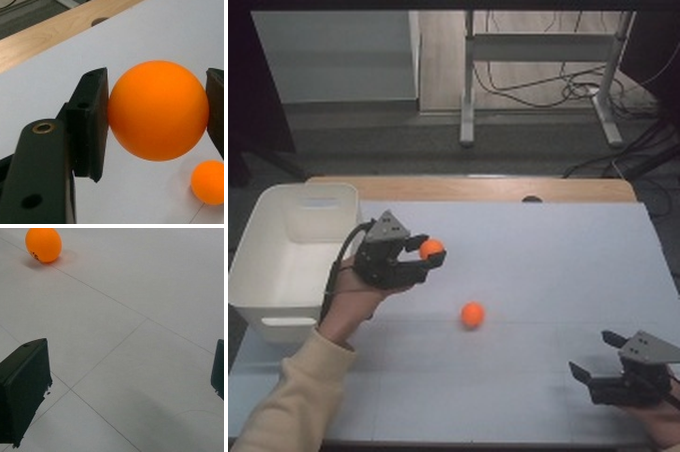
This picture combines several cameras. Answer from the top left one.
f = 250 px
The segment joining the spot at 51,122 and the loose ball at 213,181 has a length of 17.5 centimeters.
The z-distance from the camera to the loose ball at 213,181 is 20.7 centimeters.
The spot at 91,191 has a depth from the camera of 24.2 centimeters.
